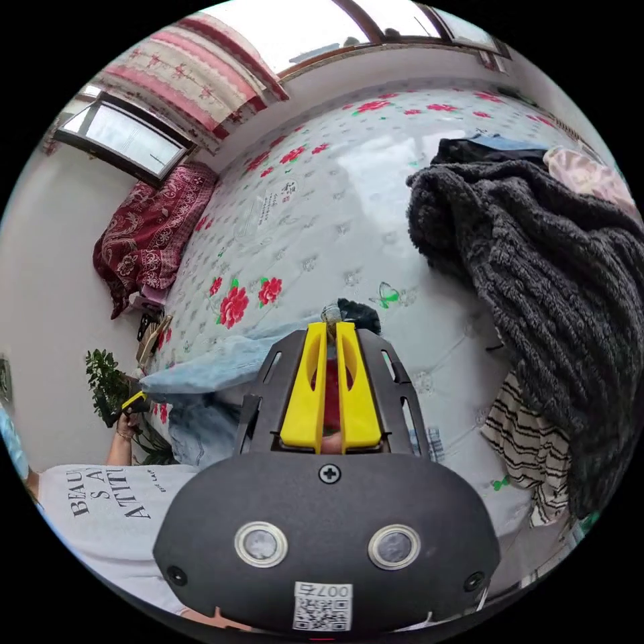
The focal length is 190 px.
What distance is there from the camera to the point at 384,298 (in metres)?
0.309

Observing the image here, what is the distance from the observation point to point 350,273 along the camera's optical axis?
0.353 metres

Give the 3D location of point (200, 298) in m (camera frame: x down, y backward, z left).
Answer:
(-0.122, -0.661, 0.497)

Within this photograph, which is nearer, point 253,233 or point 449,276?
point 449,276

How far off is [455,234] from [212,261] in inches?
32.49

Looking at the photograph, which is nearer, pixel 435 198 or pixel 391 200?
pixel 435 198

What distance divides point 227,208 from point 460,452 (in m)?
1.239

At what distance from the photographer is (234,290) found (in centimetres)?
54.0

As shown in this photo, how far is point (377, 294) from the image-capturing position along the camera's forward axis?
317 millimetres

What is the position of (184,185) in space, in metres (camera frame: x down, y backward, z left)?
(-1.061, -0.917, 1.025)

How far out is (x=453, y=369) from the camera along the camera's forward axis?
0.232 meters

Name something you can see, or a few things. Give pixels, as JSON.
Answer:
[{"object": "dark fuzzy garment", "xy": [537, 255]}]

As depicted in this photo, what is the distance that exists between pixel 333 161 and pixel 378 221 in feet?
1.224

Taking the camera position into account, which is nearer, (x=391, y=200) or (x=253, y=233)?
(x=391, y=200)

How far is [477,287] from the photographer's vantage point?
0.170 metres

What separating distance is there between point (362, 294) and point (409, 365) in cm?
14.8

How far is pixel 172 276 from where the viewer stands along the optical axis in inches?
36.61

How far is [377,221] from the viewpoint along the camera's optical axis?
35.2cm
